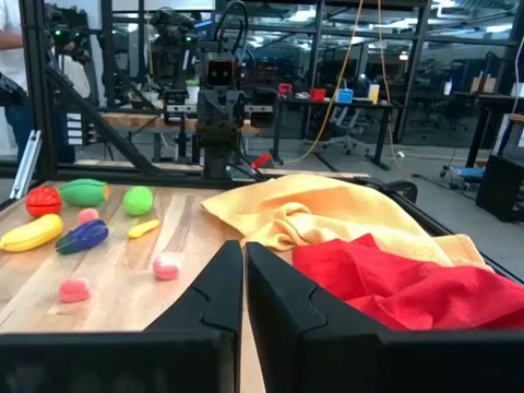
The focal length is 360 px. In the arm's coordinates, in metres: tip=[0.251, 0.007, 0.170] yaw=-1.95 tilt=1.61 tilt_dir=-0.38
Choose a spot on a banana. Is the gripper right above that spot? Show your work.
Banana: pixel (31, 235)
Where the gripper would land: below the image
Error right in the image ≈ -0.247 m
Error up in the image ≈ 0.326 m
Image right, in the arm's axes = (cos(yaw), sin(yaw)) = (cos(-1.95), sin(-1.95)) = (-0.370, -0.929)
Image up, in the arm's axes = (-sin(yaw), cos(yaw)) = (0.929, -0.370)
Move = error right · image right + error up · image up = -0.247 · (-0.370, -0.929) + 0.326 · (0.929, -0.370) = (0.394, 0.109) m
Target = tip + move = (0.251, 0.007) + (0.394, 0.109) = (0.645, 0.116) m
Length of the move = √(0.394² + 0.109²) = 0.409 m
Lined up (within 0.02 m)? 0.409 ≥ 0.02, so no
